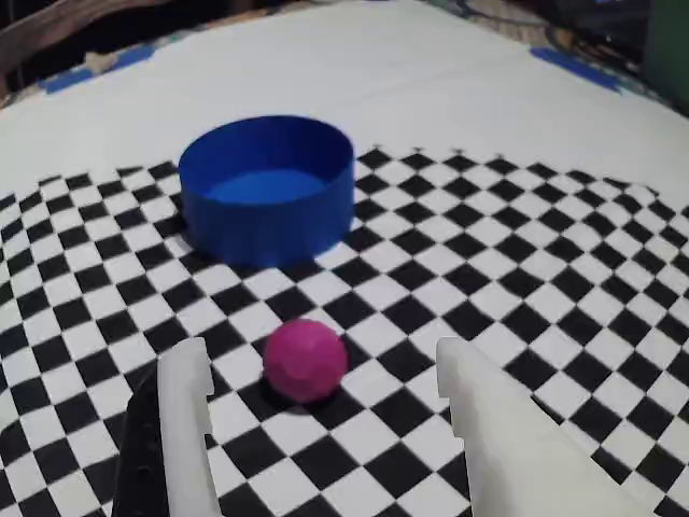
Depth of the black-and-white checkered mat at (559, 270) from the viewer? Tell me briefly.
The black-and-white checkered mat at (559, 270) lies at roughly 31.0 centimeters from the camera.
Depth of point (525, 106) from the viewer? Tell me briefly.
Point (525, 106) lies at roughly 47.2 centimeters from the camera.
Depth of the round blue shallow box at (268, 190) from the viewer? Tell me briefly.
The round blue shallow box at (268, 190) lies at roughly 36.0 centimeters from the camera.
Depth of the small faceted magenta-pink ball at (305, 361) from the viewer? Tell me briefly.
The small faceted magenta-pink ball at (305, 361) lies at roughly 22.0 centimeters from the camera.
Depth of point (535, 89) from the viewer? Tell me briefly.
Point (535, 89) lies at roughly 50.0 centimeters from the camera.
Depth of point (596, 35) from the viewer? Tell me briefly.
Point (596, 35) lies at roughly 61.6 centimeters from the camera.
